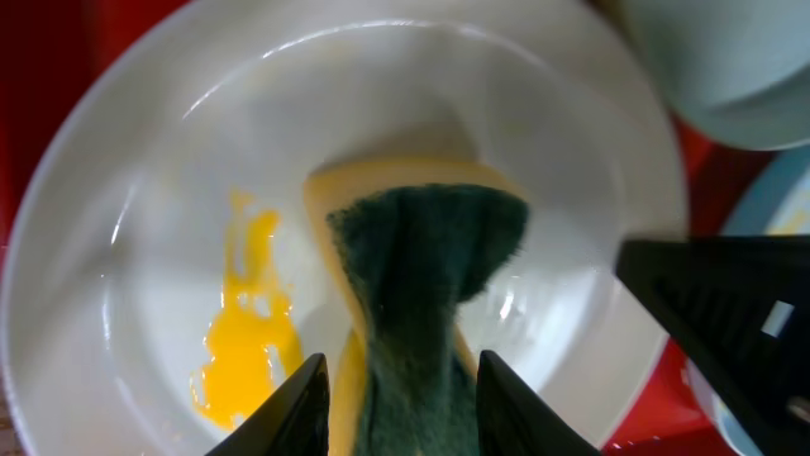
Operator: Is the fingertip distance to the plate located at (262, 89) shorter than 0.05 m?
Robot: No
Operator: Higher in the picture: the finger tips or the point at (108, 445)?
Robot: In the picture, the finger tips appear higher than the point at (108, 445).
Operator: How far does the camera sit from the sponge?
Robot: The sponge sits about 0.093 m away.
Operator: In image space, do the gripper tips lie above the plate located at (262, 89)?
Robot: No.
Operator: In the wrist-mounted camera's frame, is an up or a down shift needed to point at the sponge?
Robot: Up.
